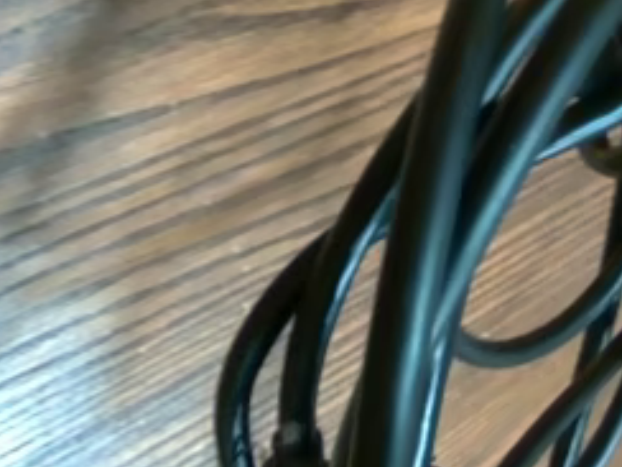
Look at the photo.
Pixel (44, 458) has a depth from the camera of 16.6cm.
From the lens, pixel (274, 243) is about 18.1cm away.
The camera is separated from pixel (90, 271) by 15.6cm.
